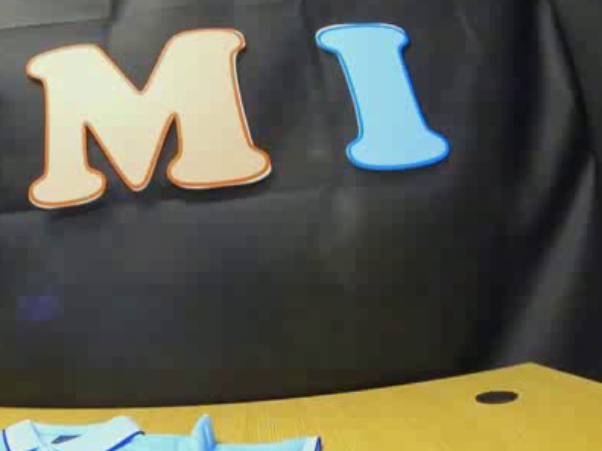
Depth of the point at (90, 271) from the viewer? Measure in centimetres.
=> 66.2 cm
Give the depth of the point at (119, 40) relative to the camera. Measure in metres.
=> 0.728 m
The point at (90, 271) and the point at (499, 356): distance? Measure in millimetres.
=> 672 mm
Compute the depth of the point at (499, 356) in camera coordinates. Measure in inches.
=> 29.3 in
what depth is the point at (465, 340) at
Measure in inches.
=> 28.9 in
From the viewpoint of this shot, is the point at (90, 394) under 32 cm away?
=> no
